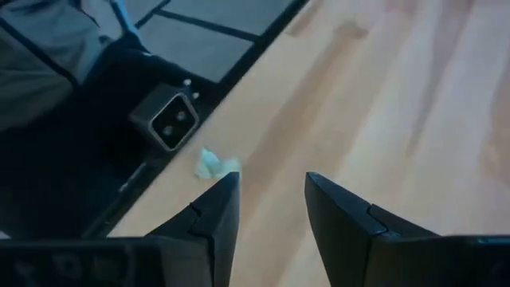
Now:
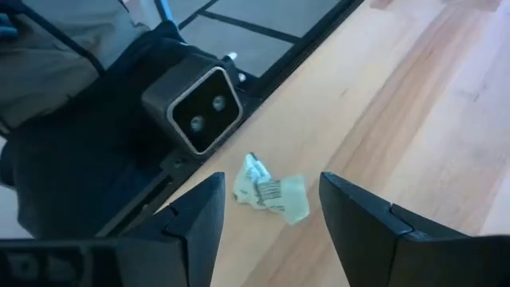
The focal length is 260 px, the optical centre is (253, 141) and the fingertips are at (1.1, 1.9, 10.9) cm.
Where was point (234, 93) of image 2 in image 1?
[191, 108]
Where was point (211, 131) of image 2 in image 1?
[177, 135]
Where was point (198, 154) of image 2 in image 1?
[170, 150]
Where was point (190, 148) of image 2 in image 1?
[164, 147]
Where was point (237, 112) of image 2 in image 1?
[193, 121]
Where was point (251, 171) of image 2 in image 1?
[206, 158]
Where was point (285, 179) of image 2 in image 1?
[226, 160]
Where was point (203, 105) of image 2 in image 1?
[171, 118]
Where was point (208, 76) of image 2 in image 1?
[172, 100]
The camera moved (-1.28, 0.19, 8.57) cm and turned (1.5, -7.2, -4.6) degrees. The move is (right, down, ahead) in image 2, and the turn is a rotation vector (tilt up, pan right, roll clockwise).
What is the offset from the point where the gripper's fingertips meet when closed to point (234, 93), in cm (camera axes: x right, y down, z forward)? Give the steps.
Match in image 1: (191, 108)
Lens distortion: small
Corrected for the turn = (191, 108) rotated by (-1.5, 7.2, 4.6) degrees = (227, 112)
Parallax in y = 112 − 93 = 19 px
Pixels from centre = 112 − 141 = -29 px
Depth = (focal length × move down − pixels from centre × move ahead) ÷ parallax = (260 × 0.19 − (-29) × 8.57) ÷ 19 = (49.4 − (-248.53)) ÷ 19 = 297.93 ÷ 19 = 15.7 cm
Right of the camera = (x − centre x) × depth ÷ focal length = (234 − 253) × 15.7 ÷ 260 = -1.1 cm
Down from the camera = (y − centre y) × depth ÷ focal length = (93 − 141) × 15.7 ÷ 260 = -2.9 cm
From the fingertips = (right, down, depth) − fingertips = (-1.1, -2.9, 15.7) − (1.1, 1.9, 10.9) = (-2.2, -4.8, 4.8) cm
Would the fingertips close on that exact spot? no
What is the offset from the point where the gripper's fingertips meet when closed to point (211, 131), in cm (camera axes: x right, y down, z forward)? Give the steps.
Match in image 1: (177, 135)
Lens distortion: small
Corrected for the turn = (177, 135) rotated by (-1.5, 7.2, 4.6) degrees = (212, 137)
Parallax in y = 137 − 131 = 6 px, too small to triangulate
Depth by eye ≈ 15.8 cm
Right of the camera = (x − centre x) × depth ÷ focal length = (211 − 253) × 15.8 ÷ 260 = -2.6 cm
Down from the camera = (y − centre y) × depth ÷ focal length = (131 − 141) × 15.8 ÷ 260 = -0.6 cm
From the fingertips = (right, down, depth) − fingertips = (-2.6, -0.6, 15.8) − (1.1, 1.9, 10.9) = (-3.7, -2.5, 4.9) cm
Would the fingertips close on that exact spot? no
